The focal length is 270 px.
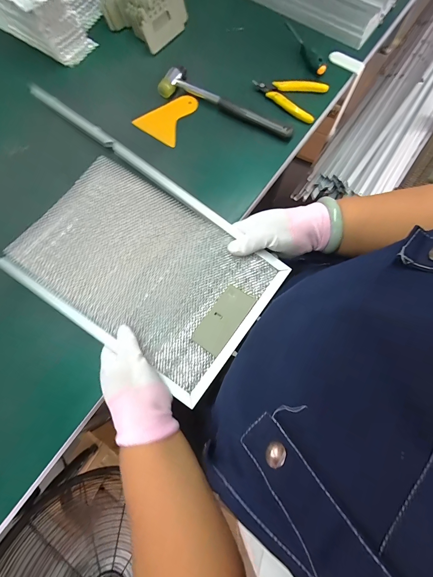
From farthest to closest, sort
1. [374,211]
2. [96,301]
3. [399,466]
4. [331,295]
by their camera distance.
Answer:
1. [96,301]
2. [374,211]
3. [331,295]
4. [399,466]

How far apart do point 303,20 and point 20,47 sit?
21.00 inches

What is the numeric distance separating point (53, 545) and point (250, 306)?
26.45 inches

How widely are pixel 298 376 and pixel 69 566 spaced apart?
2.289 feet

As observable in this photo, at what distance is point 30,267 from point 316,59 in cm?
56.5

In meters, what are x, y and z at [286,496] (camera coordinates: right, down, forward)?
(0.040, 0.119, 0.153)

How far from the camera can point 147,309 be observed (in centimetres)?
35.0

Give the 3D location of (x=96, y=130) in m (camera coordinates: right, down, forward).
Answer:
(-0.192, -0.254, 0.429)

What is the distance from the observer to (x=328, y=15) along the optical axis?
0.46 meters

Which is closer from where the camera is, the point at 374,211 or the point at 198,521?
the point at 198,521

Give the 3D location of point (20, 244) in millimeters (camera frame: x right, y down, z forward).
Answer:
(-278, -62, 380)

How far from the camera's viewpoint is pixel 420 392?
0.14 m

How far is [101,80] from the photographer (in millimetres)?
511

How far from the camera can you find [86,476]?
659 millimetres

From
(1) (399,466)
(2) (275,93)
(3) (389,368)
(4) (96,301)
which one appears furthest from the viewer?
(2) (275,93)

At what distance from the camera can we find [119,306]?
0.35 meters

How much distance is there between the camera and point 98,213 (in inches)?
15.72

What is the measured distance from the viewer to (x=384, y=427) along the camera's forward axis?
0.15m

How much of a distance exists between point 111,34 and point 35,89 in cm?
18.4

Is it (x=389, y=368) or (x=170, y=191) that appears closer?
(x=389, y=368)

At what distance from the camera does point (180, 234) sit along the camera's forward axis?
0.38m

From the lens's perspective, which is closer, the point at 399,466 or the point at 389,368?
the point at 399,466

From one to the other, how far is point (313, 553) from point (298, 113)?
1.740ft
